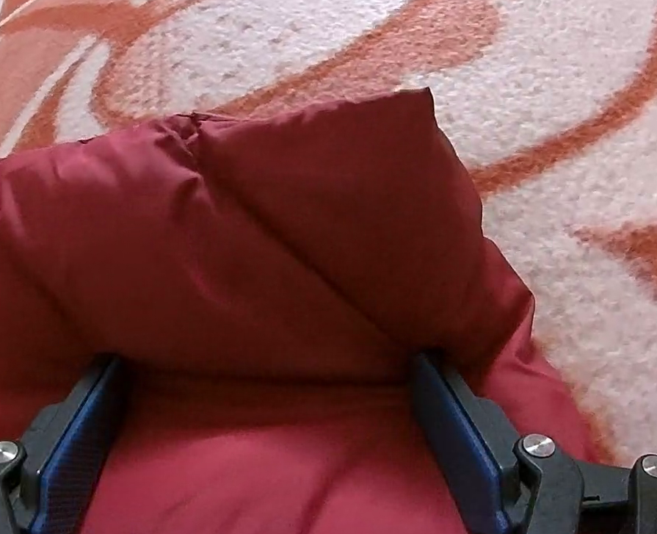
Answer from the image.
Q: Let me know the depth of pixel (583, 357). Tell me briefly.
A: It's about 12.3 centimetres away.
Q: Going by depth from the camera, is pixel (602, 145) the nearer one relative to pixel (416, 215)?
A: No
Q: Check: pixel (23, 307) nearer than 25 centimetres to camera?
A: Yes
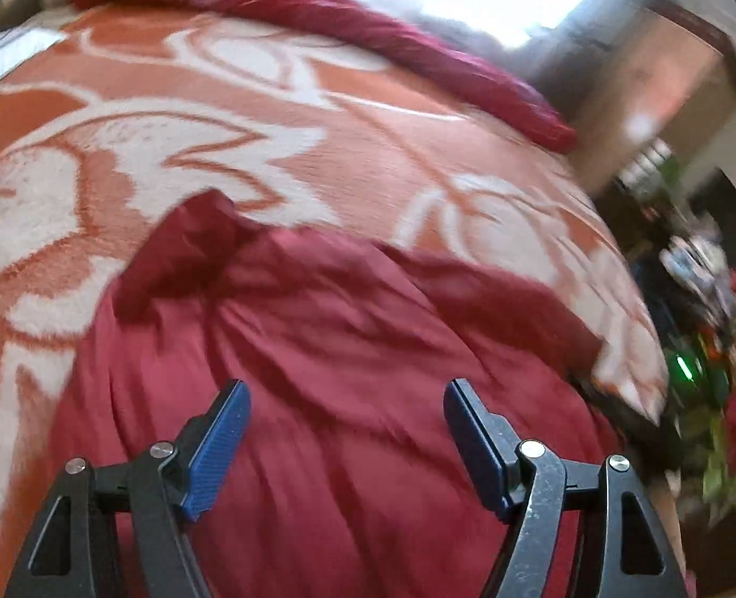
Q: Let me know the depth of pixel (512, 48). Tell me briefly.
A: It's about 111.0 centimetres away.
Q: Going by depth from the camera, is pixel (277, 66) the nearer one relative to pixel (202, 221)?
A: No
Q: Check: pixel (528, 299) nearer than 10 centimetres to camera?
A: No
